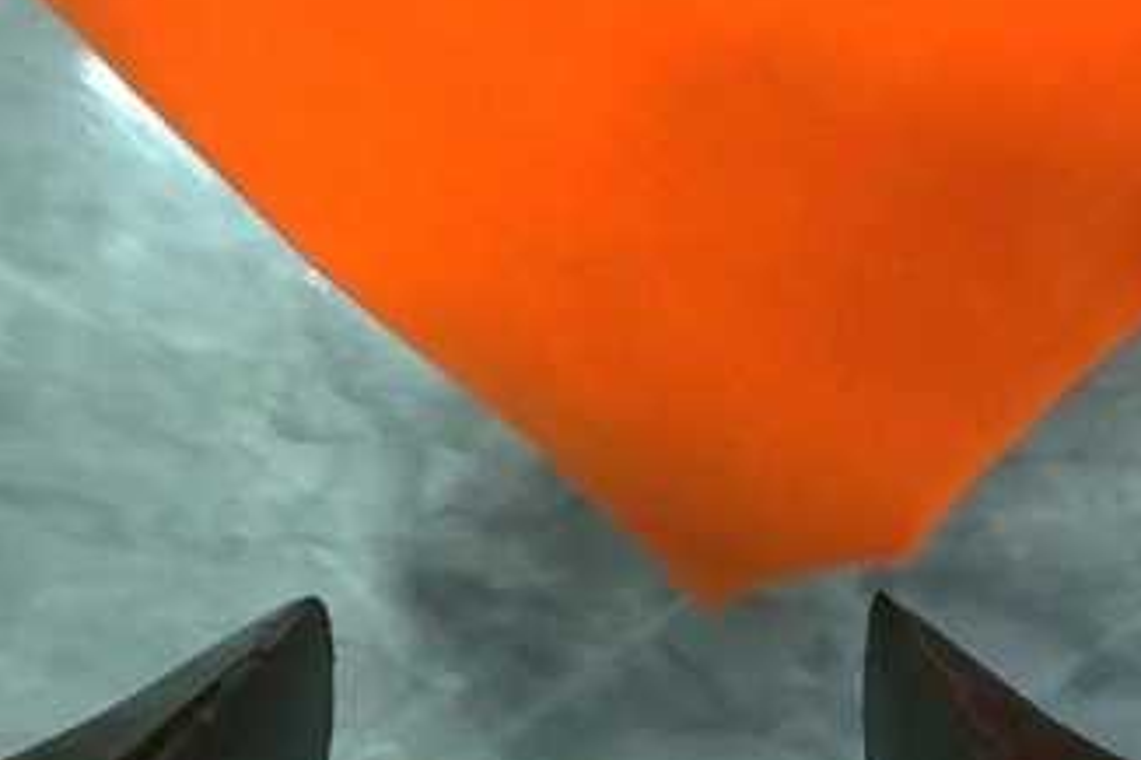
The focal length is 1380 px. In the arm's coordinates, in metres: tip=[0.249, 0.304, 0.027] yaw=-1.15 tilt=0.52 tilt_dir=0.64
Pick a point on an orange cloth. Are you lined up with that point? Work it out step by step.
Orange cloth: at (764, 40)
Going straight down, the gripper lands at: (611, 585)
Error right in the picture ≈ 0.017 m
Error up in the picture ≈ 0.062 m
Picture right, in the arm's axes = (cos(yaw), sin(yaw)) = (cos(-1.15), sin(-1.15)) = (0.408, -0.913)
Picture up, in the arm's axes = (-sin(yaw), cos(yaw)) = (0.913, 0.408)
Move = error right · picture right + error up · picture up = 0.017 · (0.408, -0.913) + 0.062 · (0.913, 0.408) = (0.064, 0.010) m
New position = tip + move = (0.249, 0.304) + (0.064, 0.010) = (0.313, 0.314) m
Distance to move = √(0.064² + 0.010²) = 0.065 m
Lined up (within 0.02 m)? 0.065 ≥ 0.02, so no
